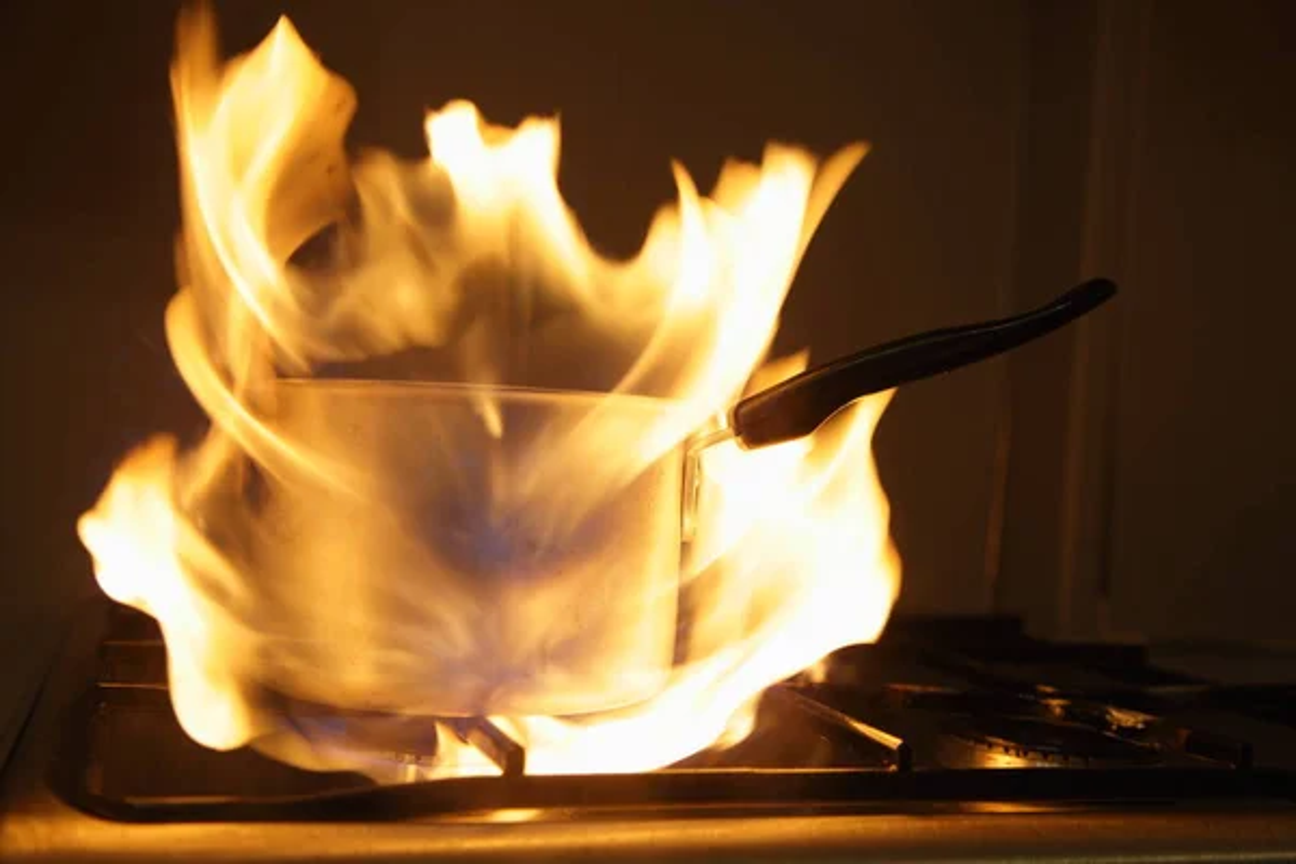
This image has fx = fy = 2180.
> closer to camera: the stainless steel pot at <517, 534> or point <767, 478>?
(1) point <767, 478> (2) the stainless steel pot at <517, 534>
(2) the stainless steel pot at <517, 534>
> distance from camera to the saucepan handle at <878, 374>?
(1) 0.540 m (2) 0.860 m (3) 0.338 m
(2) 0.860 m
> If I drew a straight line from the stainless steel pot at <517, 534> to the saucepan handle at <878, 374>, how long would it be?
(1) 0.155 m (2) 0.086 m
(1) 0.155 m
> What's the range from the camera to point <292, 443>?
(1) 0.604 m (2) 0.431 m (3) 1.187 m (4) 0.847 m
(4) 0.847 m
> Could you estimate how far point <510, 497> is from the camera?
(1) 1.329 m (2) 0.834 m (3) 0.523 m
(2) 0.834 m
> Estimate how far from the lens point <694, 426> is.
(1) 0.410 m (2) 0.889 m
(2) 0.889 m
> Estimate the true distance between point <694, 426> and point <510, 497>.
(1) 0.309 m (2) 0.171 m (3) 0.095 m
(3) 0.095 m
